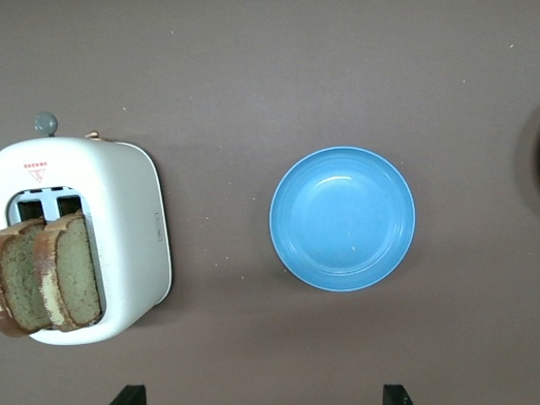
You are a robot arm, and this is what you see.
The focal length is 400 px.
**Range to the blue plate (cm)?**
Approximately 56.1 centimeters.

**distance camera the tan bread slice at pixel (6, 276)
Measure in cm.**
Approximately 35.5 centimeters.

**10 centimeters wide hole, the blue plate pass or not**
No.

